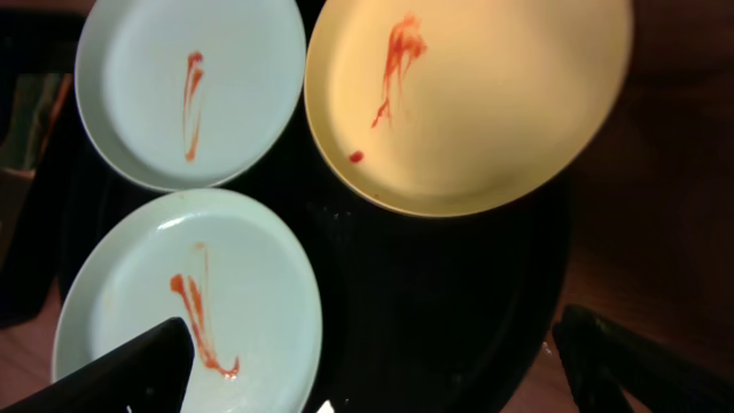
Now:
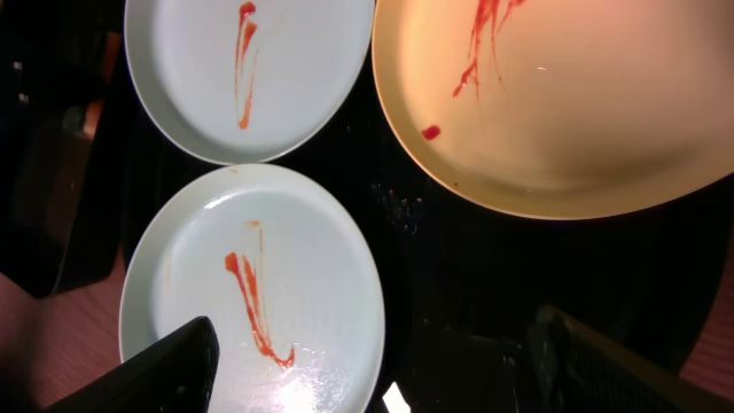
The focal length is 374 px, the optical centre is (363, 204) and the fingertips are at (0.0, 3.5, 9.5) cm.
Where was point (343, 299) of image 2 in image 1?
[284, 310]
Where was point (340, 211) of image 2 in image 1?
[282, 228]
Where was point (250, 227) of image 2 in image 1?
[196, 249]
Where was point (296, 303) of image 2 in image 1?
[240, 316]
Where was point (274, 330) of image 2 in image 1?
[219, 345]
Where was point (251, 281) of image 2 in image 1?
[197, 300]
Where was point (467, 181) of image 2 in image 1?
[385, 193]
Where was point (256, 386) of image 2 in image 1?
[203, 396]
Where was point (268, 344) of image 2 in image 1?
[214, 358]
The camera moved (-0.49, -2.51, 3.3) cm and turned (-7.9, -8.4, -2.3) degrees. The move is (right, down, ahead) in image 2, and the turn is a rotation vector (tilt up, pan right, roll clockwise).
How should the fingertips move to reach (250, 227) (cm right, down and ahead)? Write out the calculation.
Same point in image 1: (196, 249)
Lens distortion: small
Without the rotation = (196, 249) rotated by (7.9, 8.4, 2.3) degrees = (258, 191)
Parallax in y = 191 − 227 = -36 px
Pixels from centre = 191 − 204 = -13 px
Depth = (focal length × move down − pixels from centre × move ahead) ÷ parallax = (374 × (-2.51) − (-13) × 3.3) ÷ (-36) = (-938.74 − (-42.9)) ÷ (-36) = -895.84 ÷ (-36) = 24.9 cm
Right of the camera = (x − centre x) × depth ÷ focal length = (250 − 363) × 24.9 ÷ 374 = -7.5 cm
Down from the camera = (y − centre y) × depth ÷ focal length = (227 − 204) × 24.9 ÷ 374 = 1.5 cm
Offset = (right, down, depth) − fingertips = (-7.5, 1.5, 24.9) − (0.0, 3.5, 9.5) = (-7.5, -2.0, 15.4) cm
Would the fingertips close on that exact spot? no
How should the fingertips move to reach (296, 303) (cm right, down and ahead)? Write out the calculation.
Same point in image 1: (240, 316)
Lens distortion: small
Without the rotation = (240, 316) rotated by (7.9, 8.4, 2.3) degrees = (298, 255)
Parallax in y = 255 − 303 = -48 px
Pixels from centre = 255 − 204 = 51 px
Depth = (focal length × move down − pixels from centre × move ahead) ÷ parallax = (374 × (-2.51) − 51 × 3.3) ÷ (-48) = (-938.74 − 168.3) ÷ (-48) = -1107.04 ÷ (-48) = 23.1 cm
Right of the camera = (x − centre x) × depth ÷ focal length = (296 − 363) × 23.1 ÷ 374 = -4.1 cm
Down from the camera = (y − centre y) × depth ÷ focal length = (303 − 204) × 23.1 ÷ 374 = 6.1 cm
Offset = (right, down, depth) − fingertips = (-4.1, 6.1, 23.1) − (0.0, 3.5, 9.5) = (-4.1, 2.6, 13.6) cm
Would the fingertips close on that exact spot? no
